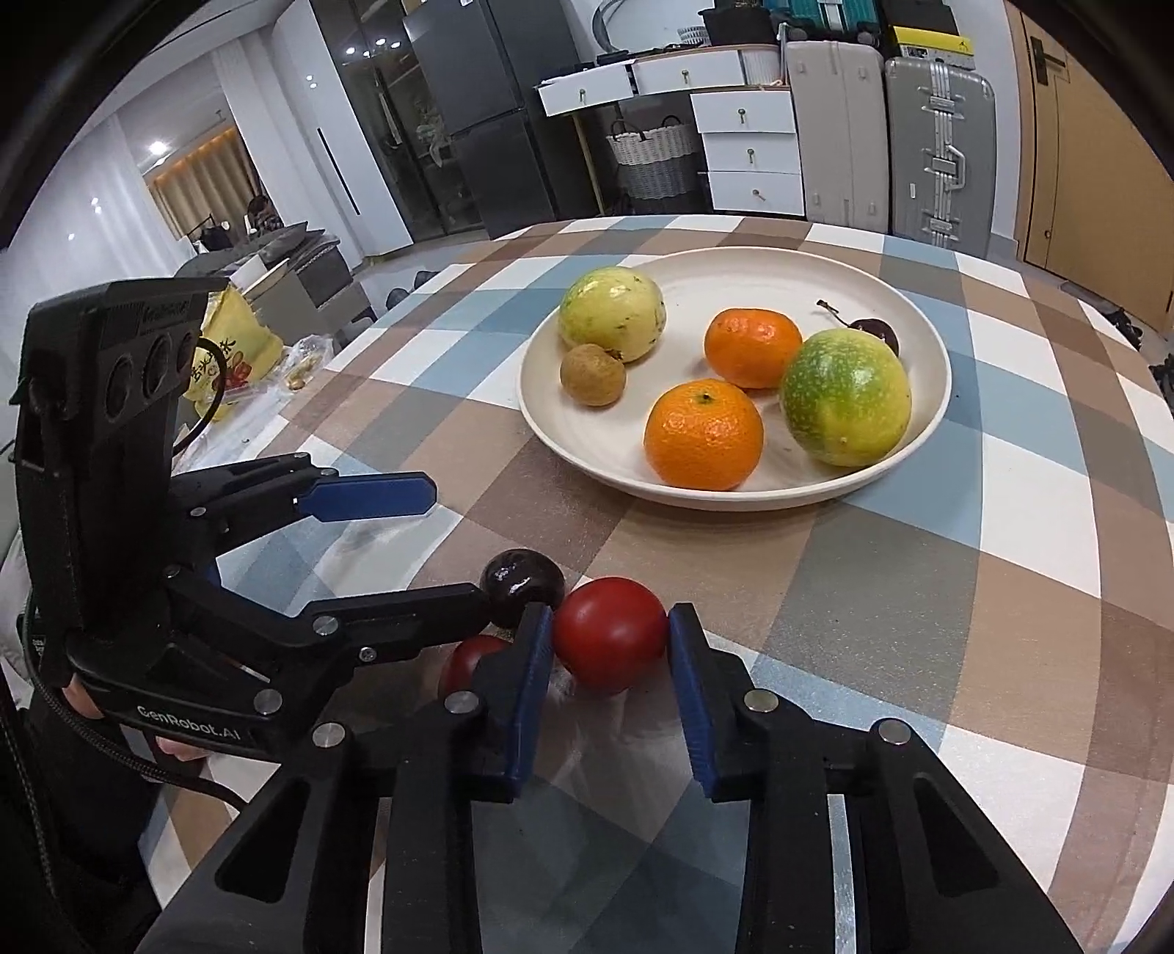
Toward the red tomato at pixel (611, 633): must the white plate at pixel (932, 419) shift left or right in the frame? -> left
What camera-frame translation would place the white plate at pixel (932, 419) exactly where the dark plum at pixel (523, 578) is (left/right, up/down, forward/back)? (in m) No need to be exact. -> left 0.15, down 0.06, forward 0.01
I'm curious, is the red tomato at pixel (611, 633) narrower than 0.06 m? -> Yes.
